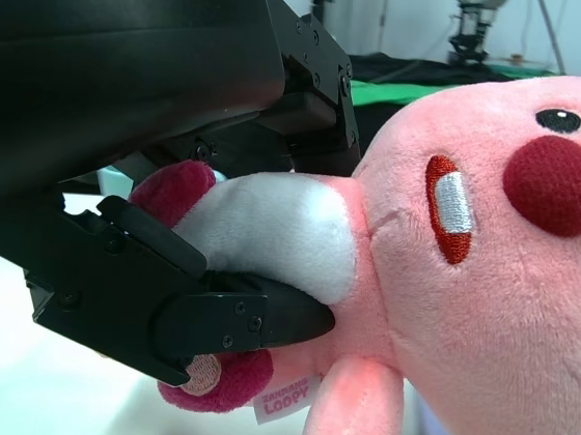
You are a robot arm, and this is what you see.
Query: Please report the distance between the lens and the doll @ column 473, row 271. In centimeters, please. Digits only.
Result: 8.7
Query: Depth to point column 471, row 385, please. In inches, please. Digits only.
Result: 3.5
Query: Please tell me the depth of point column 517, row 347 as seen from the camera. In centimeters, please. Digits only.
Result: 8.3
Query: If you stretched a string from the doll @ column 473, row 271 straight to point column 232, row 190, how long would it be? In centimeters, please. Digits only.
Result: 6.0
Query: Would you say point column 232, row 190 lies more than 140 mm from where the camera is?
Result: no
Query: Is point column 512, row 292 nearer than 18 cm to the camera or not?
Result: yes
